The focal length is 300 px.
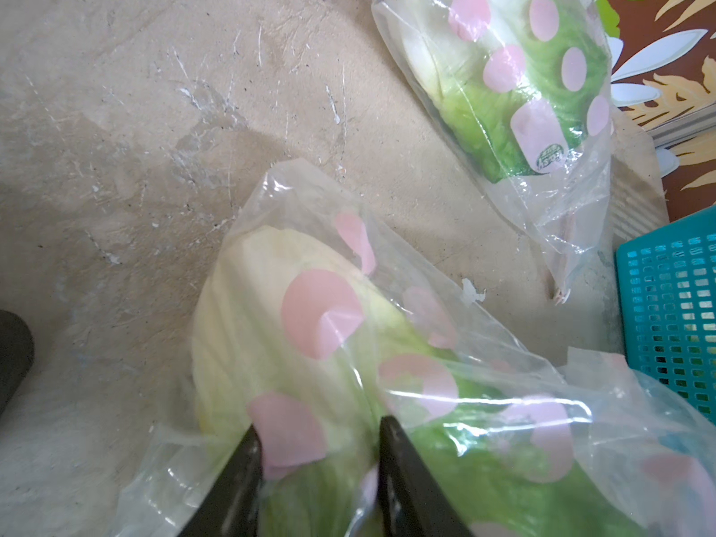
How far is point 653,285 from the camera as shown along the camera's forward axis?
38.1cm

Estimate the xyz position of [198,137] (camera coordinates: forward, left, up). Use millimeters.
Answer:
(154, 87, 67)

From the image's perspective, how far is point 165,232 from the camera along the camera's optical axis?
139mm

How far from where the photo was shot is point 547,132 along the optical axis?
23.6 centimetres

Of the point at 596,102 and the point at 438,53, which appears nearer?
the point at 438,53

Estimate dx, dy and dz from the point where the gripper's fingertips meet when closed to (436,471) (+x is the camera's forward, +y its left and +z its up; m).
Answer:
(0.007, -0.035, -0.012)

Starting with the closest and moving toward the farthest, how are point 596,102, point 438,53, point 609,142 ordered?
1. point 438,53
2. point 596,102
3. point 609,142

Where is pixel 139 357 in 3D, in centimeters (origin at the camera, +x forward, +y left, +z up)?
(12.6, 9.9, -3.8)

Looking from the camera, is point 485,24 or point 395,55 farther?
point 395,55

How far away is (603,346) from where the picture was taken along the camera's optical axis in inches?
14.72

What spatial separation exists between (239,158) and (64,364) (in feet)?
0.399

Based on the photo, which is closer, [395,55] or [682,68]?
[395,55]

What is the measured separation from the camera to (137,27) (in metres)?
0.145

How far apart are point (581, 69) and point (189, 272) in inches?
11.24

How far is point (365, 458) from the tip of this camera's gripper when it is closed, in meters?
0.018

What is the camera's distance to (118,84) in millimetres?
136

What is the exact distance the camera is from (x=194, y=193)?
0.490 ft

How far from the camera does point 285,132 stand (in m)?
0.185

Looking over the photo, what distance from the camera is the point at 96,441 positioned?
0.114 meters

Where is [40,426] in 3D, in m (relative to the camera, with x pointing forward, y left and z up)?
(0.105, 0.124, -0.058)

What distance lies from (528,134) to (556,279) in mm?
149

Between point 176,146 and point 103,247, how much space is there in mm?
60

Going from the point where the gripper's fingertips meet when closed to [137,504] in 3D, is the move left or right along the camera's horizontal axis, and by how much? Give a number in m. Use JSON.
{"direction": "left", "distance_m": 0.083}

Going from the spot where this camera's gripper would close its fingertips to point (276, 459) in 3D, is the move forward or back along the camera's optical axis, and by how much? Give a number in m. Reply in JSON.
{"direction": "back", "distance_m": 0.017}

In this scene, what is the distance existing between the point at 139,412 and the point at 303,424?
0.309 ft

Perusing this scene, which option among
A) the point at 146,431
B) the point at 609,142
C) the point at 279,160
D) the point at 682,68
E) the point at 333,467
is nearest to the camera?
the point at 333,467

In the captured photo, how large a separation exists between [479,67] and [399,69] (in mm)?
72
